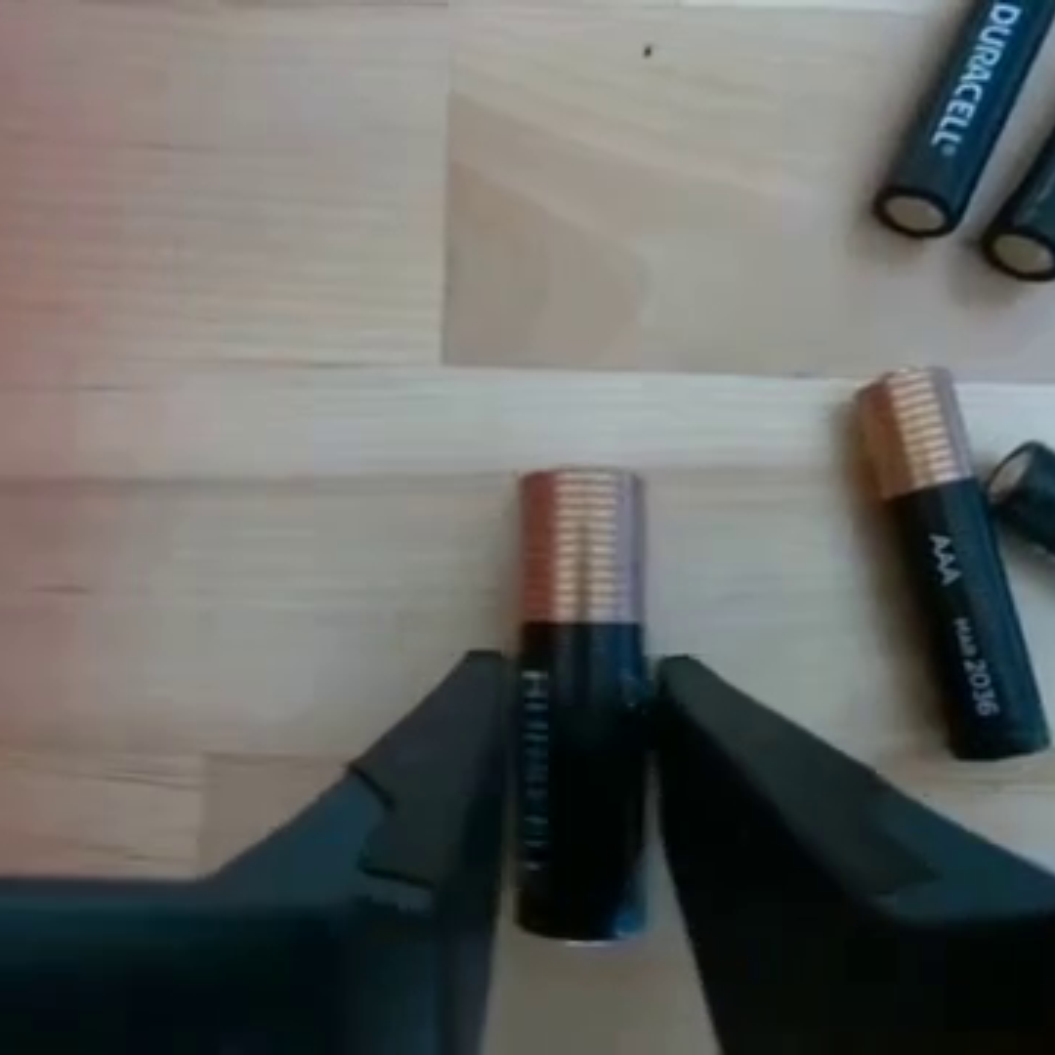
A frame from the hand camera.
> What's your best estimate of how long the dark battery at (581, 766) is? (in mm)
My estimate is 46 millimeters.
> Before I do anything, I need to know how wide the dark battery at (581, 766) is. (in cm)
Roughly 1.3 centimeters.
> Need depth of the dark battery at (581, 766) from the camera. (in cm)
Looks like 9.2 centimeters.
